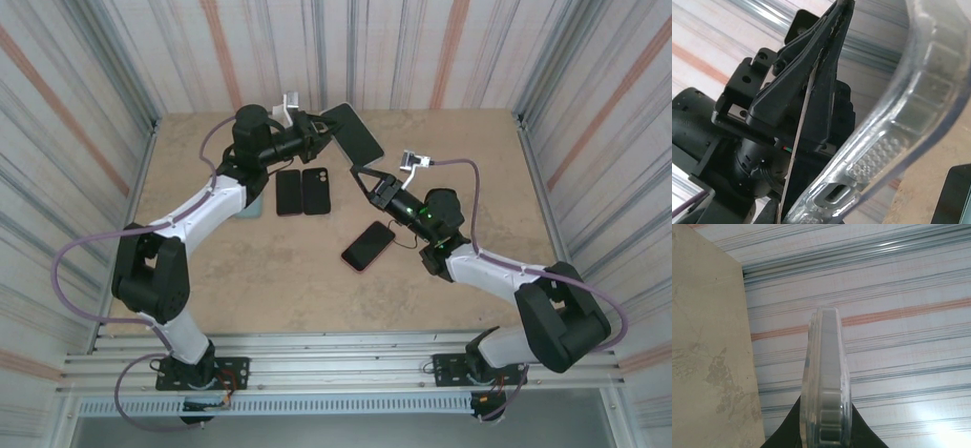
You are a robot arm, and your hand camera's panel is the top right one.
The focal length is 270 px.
Looking through the camera, the dark phone at pixel <952, 203> is about 19.1 in away.
Of pixel <690, 192> and pixel <836, 44>, nearest the camera position is pixel <836, 44>.
distance from pixel <690, 192> to the dark phone at pixel <952, 203> is roughly 23.6 in
The estimated depth of pixel <847, 6> from the camera is 5.3 in.
The distance from pixel <847, 6> to pixel <709, 129> is 6.4 in.
Of pixel <709, 129> and pixel <787, 108>, the camera is closer to pixel <787, 108>.
Along the camera's viewing axis, pixel <708, 114> is 9.4 in out.
